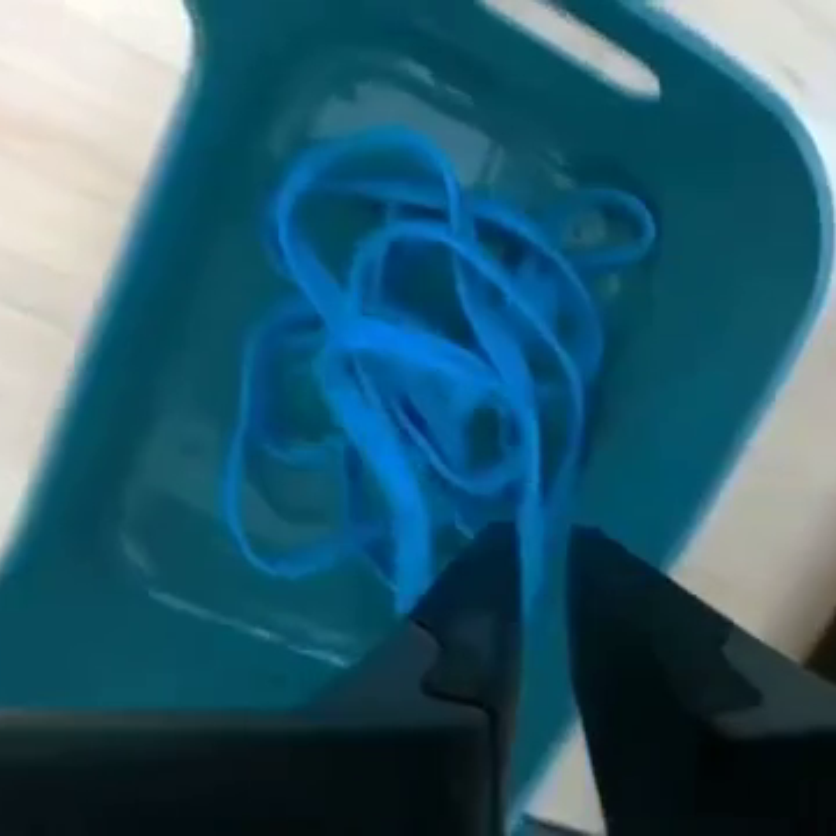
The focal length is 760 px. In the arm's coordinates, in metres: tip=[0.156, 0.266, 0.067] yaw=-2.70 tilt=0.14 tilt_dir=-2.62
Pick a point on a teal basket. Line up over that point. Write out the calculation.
Teal basket: at (316, 68)
Going straight down, the gripper lands at: (495, 430)
Offset right in the picture ≈ -0.032 m
Offset up in the picture ≈ 0.070 m
Picture right, in the arm's axes = (cos(yaw), sin(yaw)) = (cos(-2.70), sin(-2.70)) = (-0.904, -0.427)
Picture up, in the arm's axes = (-sin(yaw), cos(yaw)) = (0.427, -0.904)
Move = offset right × picture right + offset up × picture up = -0.032 × (-0.904, -0.427) + 0.070 × (0.427, -0.904) = (0.059, -0.050) m
Target = tip + move = (0.156, 0.266) + (0.059, -0.050) = (0.215, 0.216) m
Length of the move = √(0.059² + (-0.050)²) = 0.077 m
Already lined up (within 0.02 m)? 0.077 ≥ 0.02, so no
